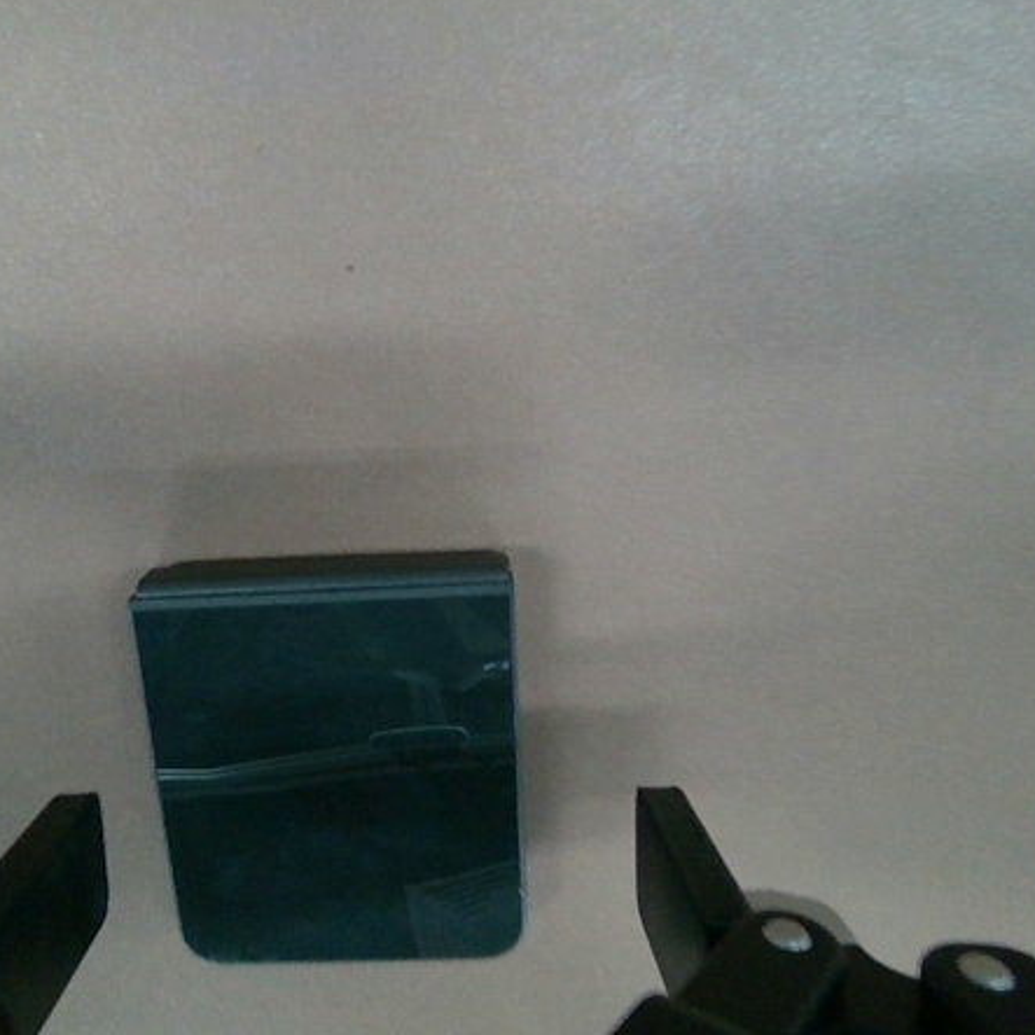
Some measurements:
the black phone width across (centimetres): 6.8
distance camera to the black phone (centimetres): 17.0
